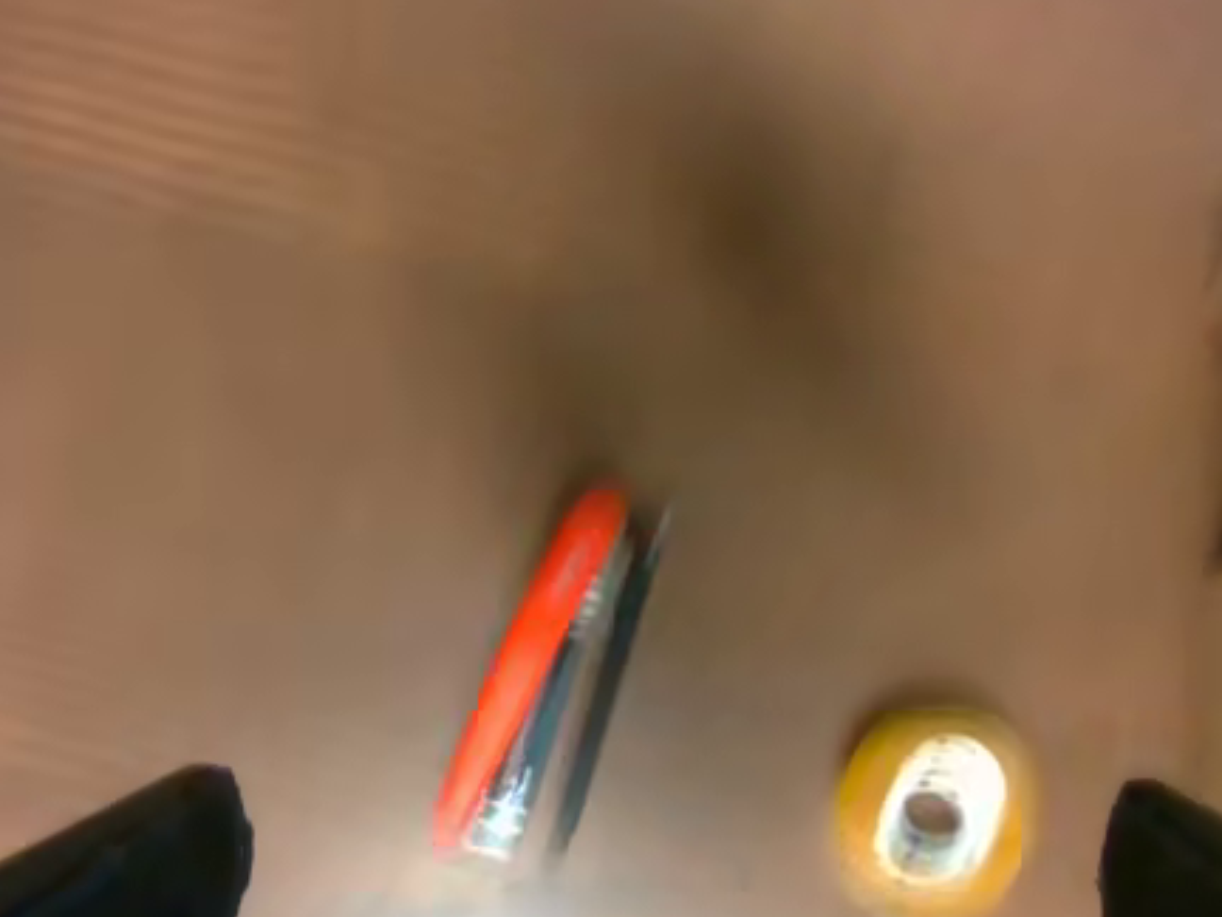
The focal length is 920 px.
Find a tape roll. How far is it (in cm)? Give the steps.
Location: (937, 791)
Edges: (835, 822), (1028, 822)
Apparent span = 1028 - 835 = 193 px
Actual span ≈ 5.8 cm
Depth = focal length × actual span / apparent span = 920 × 5.8 / 193 = 27.6 cm
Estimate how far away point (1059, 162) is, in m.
0.33
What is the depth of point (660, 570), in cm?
29.7
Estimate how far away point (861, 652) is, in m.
0.30
